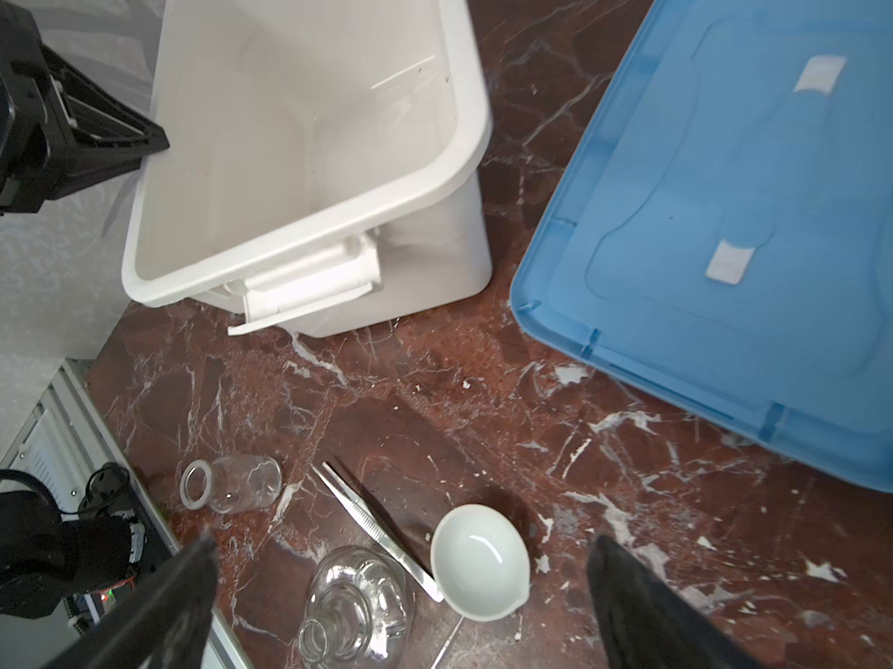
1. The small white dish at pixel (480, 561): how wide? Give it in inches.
2.6 in.
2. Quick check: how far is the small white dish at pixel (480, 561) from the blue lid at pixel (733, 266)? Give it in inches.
9.9 in.
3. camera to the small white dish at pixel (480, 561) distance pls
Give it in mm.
259 mm.
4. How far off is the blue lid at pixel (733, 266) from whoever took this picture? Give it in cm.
25.1 cm.
